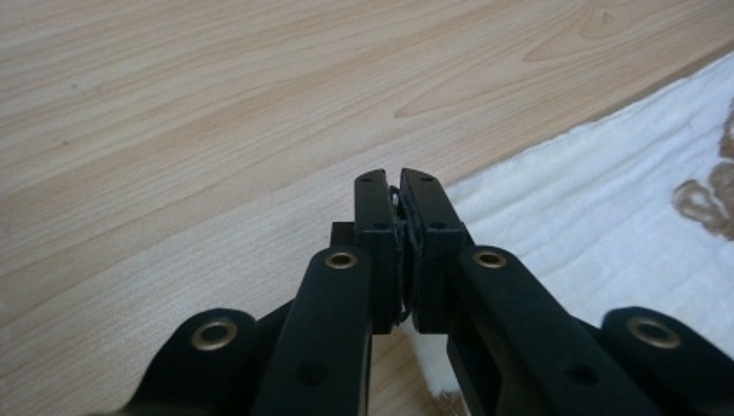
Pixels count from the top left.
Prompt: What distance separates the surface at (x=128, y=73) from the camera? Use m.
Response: 0.168

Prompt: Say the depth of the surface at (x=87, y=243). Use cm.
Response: 13.3

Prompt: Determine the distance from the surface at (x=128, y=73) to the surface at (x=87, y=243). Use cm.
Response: 8.2

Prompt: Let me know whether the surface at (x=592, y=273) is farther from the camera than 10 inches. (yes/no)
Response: No.

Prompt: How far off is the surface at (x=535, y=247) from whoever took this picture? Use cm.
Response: 14.3

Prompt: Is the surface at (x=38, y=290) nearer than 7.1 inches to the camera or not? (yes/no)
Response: Yes.

